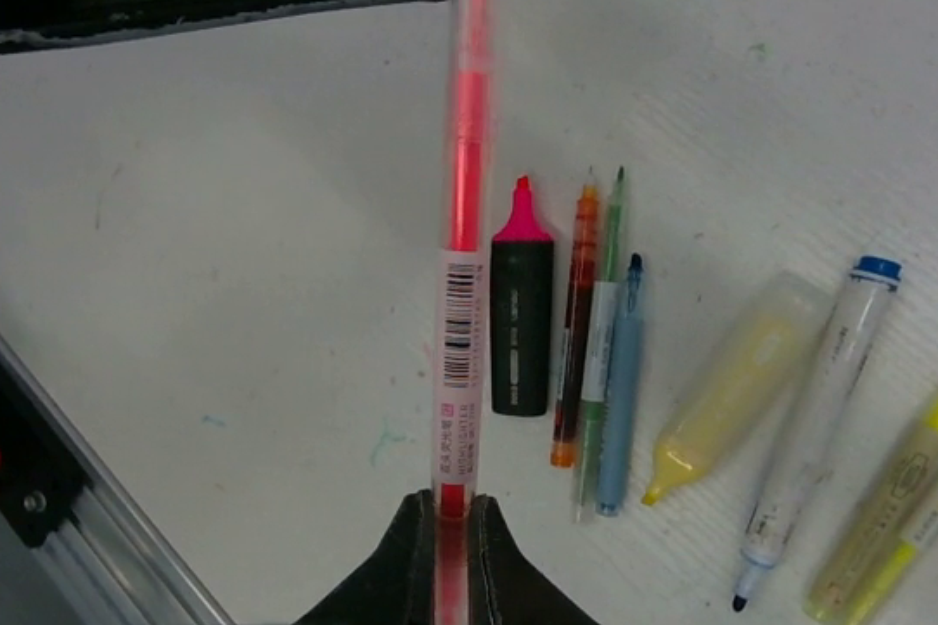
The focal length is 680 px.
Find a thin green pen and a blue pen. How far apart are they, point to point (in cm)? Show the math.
Thin green pen: at (592, 400), depth ≈ 27.5 cm
Blue pen: at (627, 341), depth ≈ 26.8 cm
Offset in the image plane ≈ 2.7 cm
Depth offset = 27.5 - 26.8 = 0.7 cm
Straight-line distance = √(offset in the image plane² + depth offset²) = √(2.7² + 0.7²) = 2.8 cm
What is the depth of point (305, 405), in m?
0.35
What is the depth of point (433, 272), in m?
0.31
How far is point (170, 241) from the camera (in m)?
0.38
